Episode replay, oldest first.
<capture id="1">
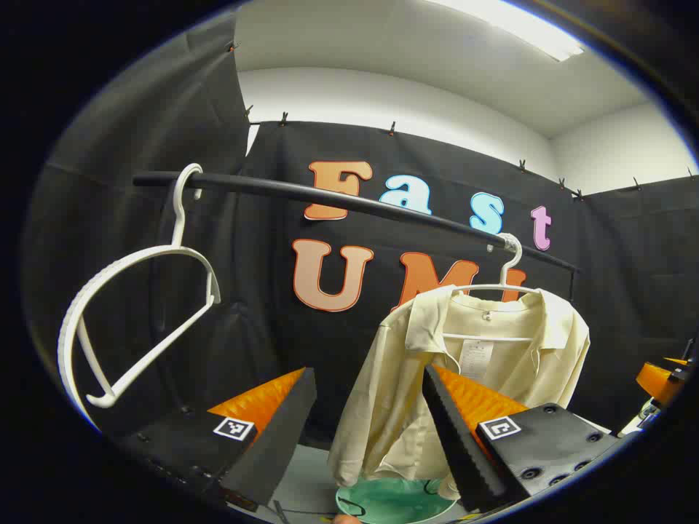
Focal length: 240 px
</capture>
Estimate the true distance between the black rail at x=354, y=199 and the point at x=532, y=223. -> 135.4 centimeters
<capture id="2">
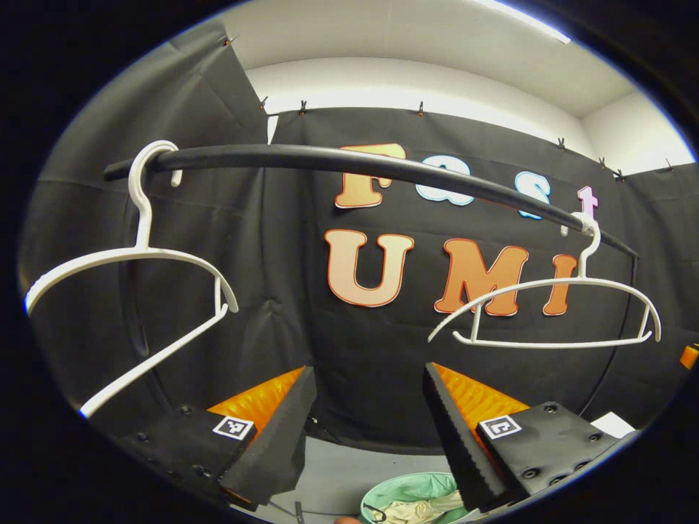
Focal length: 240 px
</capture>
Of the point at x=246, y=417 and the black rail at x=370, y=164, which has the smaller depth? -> the point at x=246, y=417
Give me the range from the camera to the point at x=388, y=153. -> 95.1 centimeters
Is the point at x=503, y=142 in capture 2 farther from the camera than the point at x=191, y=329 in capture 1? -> yes
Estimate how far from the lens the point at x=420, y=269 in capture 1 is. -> 100.1 centimeters
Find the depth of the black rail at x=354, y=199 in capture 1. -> 25.4 centimeters
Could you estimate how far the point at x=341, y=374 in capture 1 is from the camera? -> 101.8 centimeters
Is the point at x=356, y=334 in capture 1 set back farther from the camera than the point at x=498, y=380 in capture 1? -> yes
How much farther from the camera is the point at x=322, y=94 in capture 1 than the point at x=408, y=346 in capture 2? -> 24.3 centimeters
